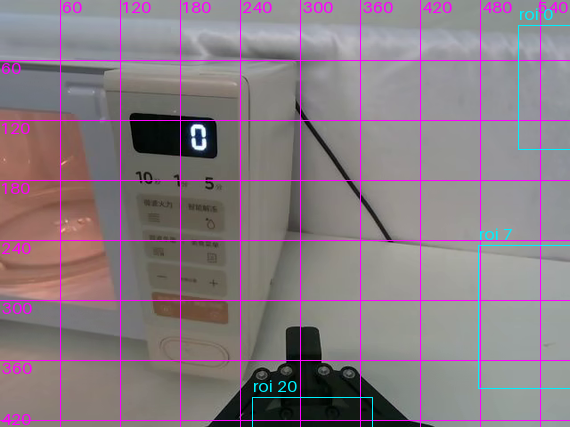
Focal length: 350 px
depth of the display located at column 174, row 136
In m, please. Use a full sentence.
From the viewpoint of this photo, the display located at column 174, row 136 is 0.207 meters away.

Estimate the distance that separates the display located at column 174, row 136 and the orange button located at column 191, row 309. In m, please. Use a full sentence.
Measured point to point, the display located at column 174, row 136 and the orange button located at column 191, row 309 are 0.131 meters apart.

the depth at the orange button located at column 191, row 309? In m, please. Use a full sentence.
The distance from the camera to the orange button located at column 191, row 309 is 0.265 meters.

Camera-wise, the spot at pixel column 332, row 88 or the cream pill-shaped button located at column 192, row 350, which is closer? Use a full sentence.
In the comparison between the spot at pixel column 332, row 88 and the cream pill-shaped button located at column 192, row 350, the closer to the camera is the cream pill-shaped button located at column 192, row 350.

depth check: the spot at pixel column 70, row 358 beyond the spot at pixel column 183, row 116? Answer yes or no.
yes

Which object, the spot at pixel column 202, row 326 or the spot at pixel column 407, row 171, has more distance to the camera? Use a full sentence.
Of the spot at pixel column 202, row 326 and the spot at pixel column 407, row 171, the more distant from the viewpoint is the spot at pixel column 407, row 171.

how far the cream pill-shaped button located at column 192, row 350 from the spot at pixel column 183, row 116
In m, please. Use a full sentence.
The spot at pixel column 183, row 116 lies at a distance from the cream pill-shaped button located at column 192, row 350 of about 0.187 meters.

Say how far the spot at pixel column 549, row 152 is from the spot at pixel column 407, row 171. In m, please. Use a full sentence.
In the real scene, the spot at pixel column 549, row 152 and the spot at pixel column 407, row 171 are separated by 0.180 meters, point to point.

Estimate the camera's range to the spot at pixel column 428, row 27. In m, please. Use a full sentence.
From the viewpoint of this photo, the spot at pixel column 428, row 27 is 0.494 meters away.

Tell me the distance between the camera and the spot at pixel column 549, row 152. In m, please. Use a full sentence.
The distance between the camera and the spot at pixel column 549, row 152 comes out to 0.456 meters.

